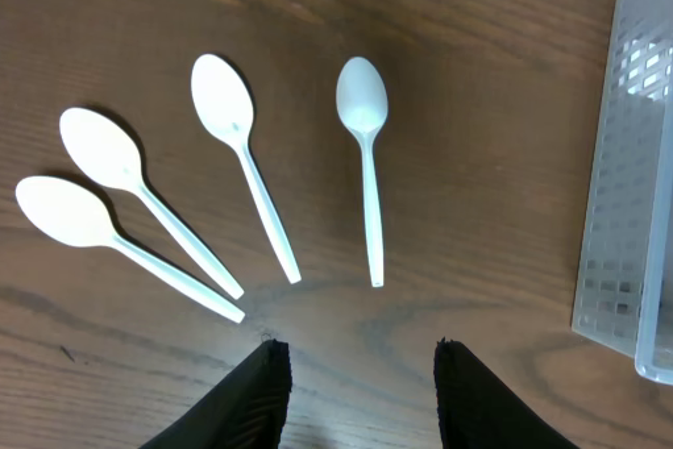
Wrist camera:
- Because of the white handle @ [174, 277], which side of the frame is the risky lane, right or left?
[A] right
[B] left
- [B] left
- Is the white handle neither right of the centre nor in the exact middle of the photo?
[A] yes
[B] no
- [A] yes
